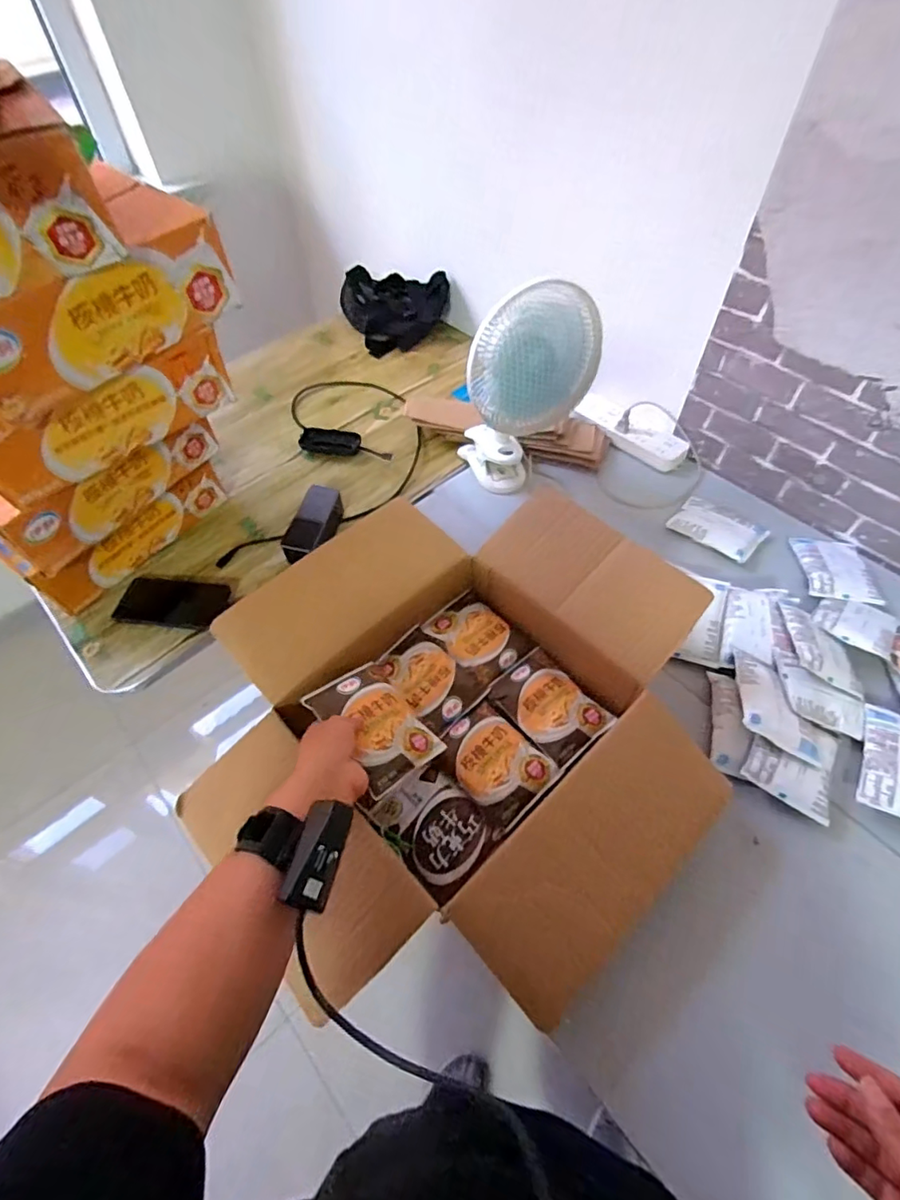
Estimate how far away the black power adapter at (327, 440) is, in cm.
102.5
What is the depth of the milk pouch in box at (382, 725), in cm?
59.0
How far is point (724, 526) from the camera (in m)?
0.865
